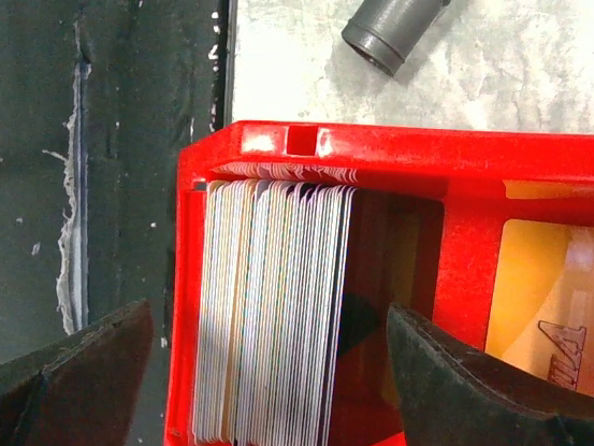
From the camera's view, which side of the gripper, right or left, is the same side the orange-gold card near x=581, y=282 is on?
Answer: right
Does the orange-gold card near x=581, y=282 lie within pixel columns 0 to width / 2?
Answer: no
